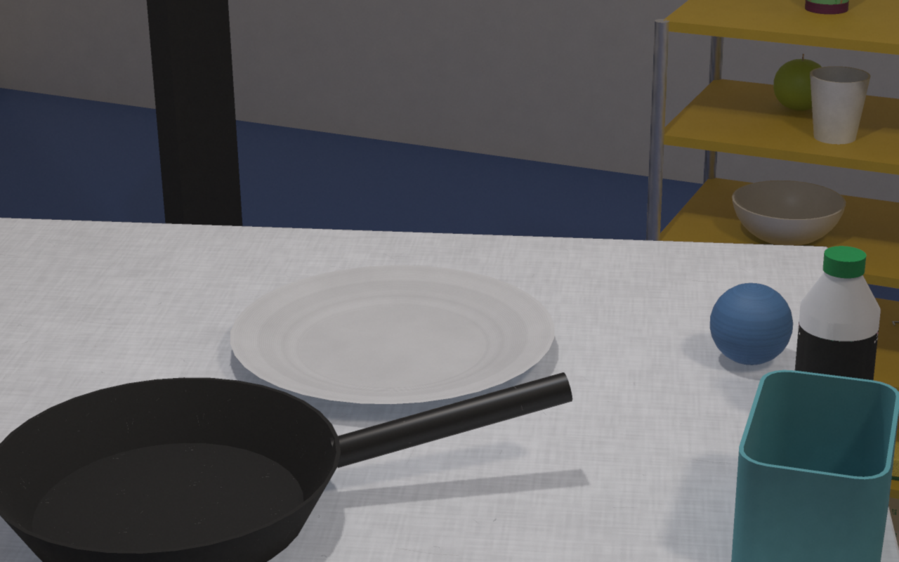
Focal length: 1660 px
depth diff the spot at (296, 57) - the pan at (202, 466): 3.5 m.
direct distance the pan at (202, 466)–the bin at (818, 441): 0.4 m.
depth order the spot at (64, 336) vs the spot at (874, 555) - farther: The spot at (64, 336).
camera depth of the bin at (818, 441): 1.2 m.
